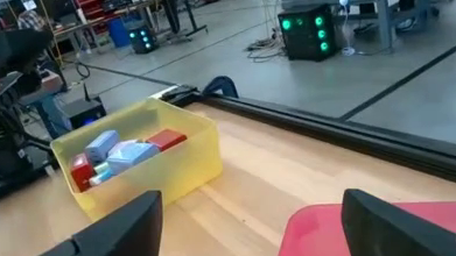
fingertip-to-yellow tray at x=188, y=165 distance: 349 mm.
